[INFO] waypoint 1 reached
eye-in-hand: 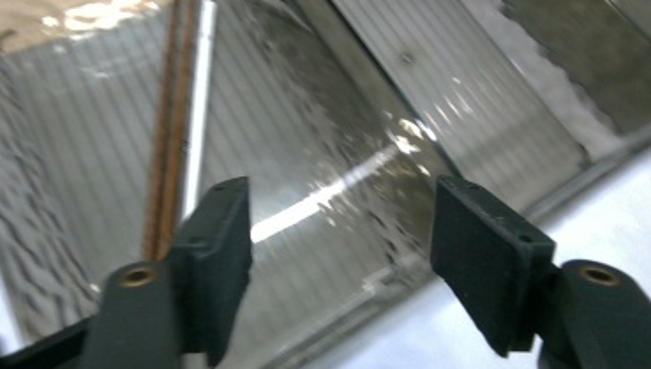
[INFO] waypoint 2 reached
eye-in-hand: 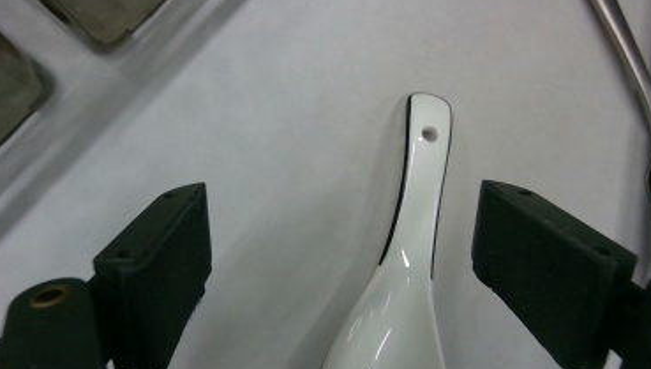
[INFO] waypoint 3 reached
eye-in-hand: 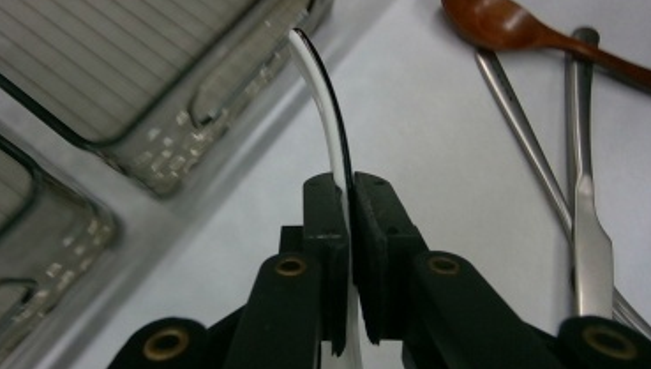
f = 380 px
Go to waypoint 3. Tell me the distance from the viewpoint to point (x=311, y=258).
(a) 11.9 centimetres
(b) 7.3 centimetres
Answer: (b)
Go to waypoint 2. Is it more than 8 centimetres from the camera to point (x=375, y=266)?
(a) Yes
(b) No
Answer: (a)
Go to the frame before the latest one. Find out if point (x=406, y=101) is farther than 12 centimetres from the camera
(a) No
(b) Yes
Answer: (b)
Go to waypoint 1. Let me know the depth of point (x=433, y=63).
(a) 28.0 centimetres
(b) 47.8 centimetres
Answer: (a)
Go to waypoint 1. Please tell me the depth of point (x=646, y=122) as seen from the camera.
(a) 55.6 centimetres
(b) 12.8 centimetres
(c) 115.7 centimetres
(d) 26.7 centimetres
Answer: (d)
